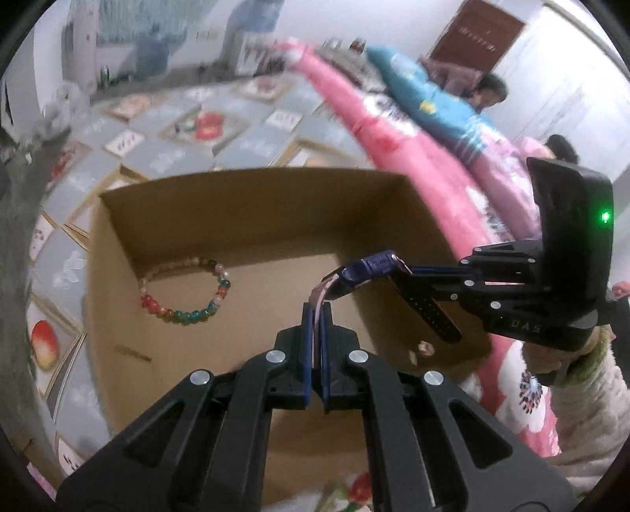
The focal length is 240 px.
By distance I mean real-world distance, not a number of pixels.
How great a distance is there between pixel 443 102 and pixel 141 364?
1270mm

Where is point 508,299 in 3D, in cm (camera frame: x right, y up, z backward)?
(11.9, -3.1, -11.3)

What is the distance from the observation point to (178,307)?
0.206 m

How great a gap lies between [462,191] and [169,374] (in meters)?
0.644

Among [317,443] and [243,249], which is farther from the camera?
[243,249]

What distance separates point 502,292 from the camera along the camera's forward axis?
0.383 feet

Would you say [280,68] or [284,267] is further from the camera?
[280,68]

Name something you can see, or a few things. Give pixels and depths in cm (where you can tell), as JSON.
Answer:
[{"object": "pink quilt", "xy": [394, 146], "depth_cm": 45.4}, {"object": "open cardboard box", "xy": [252, 197], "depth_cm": 20.2}, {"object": "dark blue case", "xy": [368, 270]}]

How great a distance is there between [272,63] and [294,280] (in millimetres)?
797

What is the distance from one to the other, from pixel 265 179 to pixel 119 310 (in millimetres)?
157

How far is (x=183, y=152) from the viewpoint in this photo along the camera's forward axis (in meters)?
0.306

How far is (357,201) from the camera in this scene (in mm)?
268

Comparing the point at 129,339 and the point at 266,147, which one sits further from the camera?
the point at 266,147

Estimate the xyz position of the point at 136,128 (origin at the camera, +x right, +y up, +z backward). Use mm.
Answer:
(-315, 212, -293)

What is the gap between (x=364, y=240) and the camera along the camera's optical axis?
0.331 m

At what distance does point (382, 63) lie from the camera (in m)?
0.612

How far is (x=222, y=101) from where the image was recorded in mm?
401

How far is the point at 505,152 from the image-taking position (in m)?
0.738
